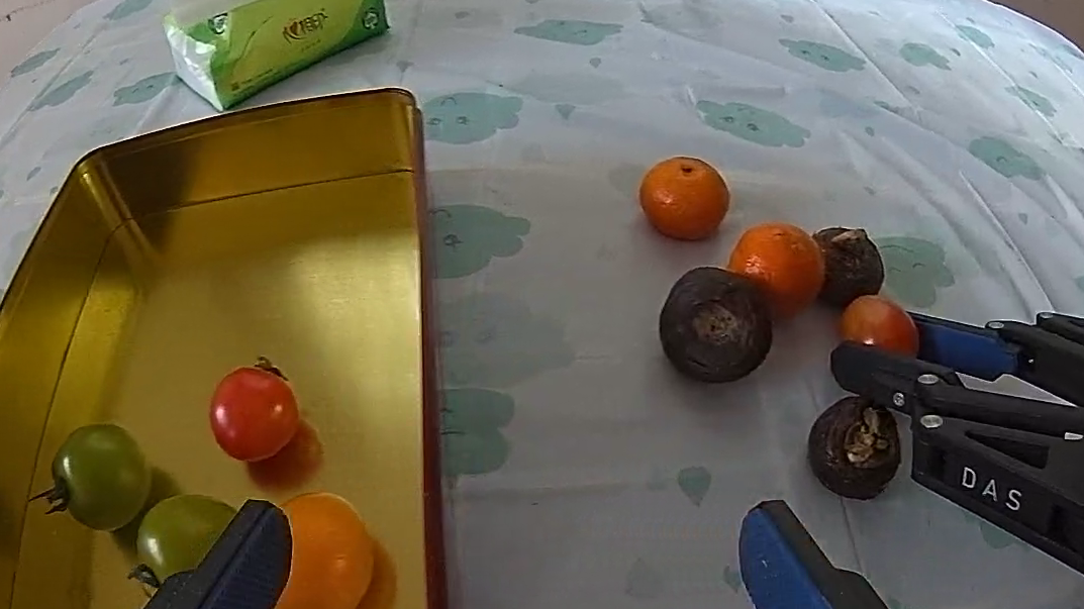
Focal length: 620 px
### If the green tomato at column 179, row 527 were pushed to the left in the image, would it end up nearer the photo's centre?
no

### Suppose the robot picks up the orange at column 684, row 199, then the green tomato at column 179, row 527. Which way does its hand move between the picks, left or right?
left

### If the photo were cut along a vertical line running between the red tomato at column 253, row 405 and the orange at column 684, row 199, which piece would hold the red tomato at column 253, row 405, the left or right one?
left

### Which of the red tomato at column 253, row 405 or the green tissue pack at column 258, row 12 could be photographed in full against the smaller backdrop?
the red tomato

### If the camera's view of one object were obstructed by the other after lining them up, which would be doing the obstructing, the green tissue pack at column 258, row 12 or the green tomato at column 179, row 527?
the green tomato

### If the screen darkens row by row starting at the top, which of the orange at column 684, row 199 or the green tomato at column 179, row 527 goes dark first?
the orange

